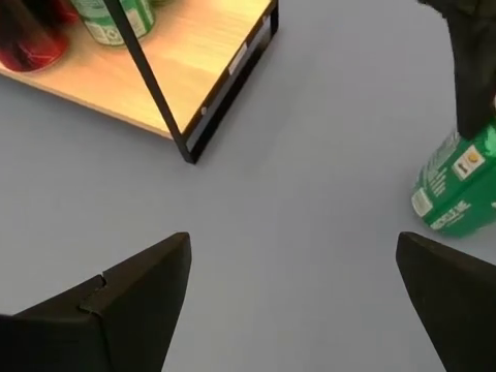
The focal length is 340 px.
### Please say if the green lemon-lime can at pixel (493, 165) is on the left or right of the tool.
Right.

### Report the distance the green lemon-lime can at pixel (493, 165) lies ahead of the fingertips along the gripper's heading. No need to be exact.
8 centimeters.

